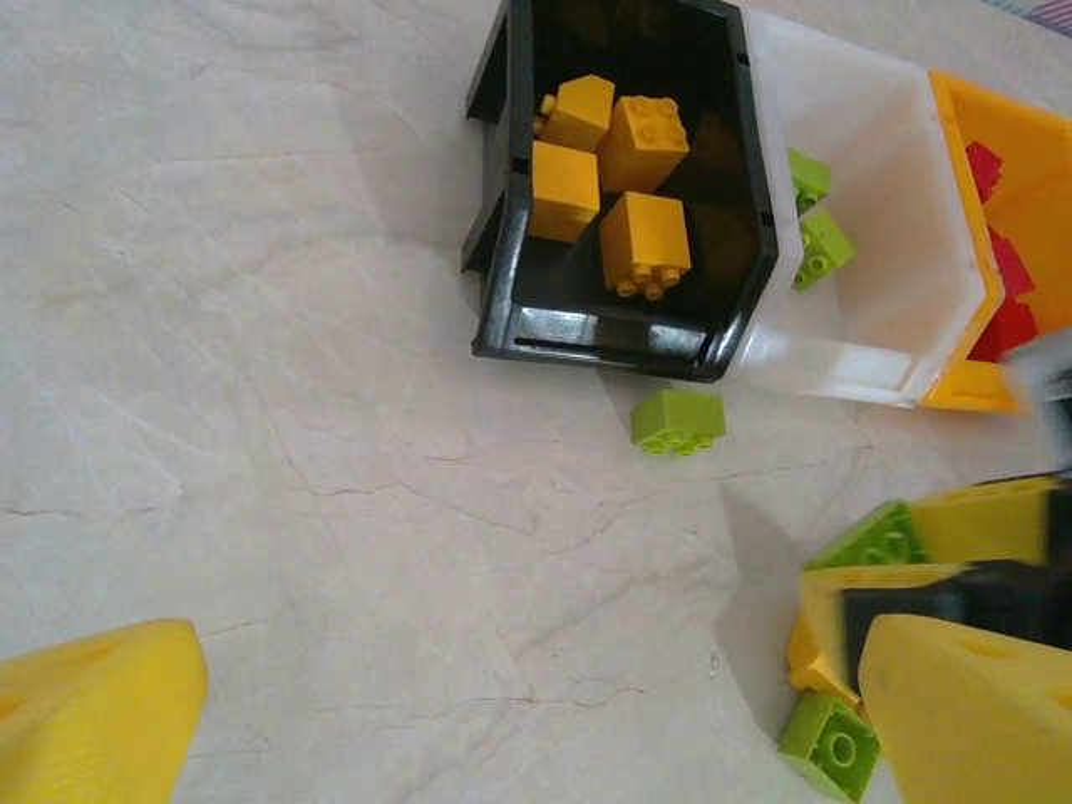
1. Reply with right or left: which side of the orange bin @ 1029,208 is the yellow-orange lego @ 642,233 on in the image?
left
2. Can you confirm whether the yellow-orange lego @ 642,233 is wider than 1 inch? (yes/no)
Yes.
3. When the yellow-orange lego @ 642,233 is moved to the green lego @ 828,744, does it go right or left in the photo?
right
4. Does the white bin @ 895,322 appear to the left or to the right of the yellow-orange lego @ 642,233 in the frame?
right
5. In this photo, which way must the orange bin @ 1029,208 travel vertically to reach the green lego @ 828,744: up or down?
down
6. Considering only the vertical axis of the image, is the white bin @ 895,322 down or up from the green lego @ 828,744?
up
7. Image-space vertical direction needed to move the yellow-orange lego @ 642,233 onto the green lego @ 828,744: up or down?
down
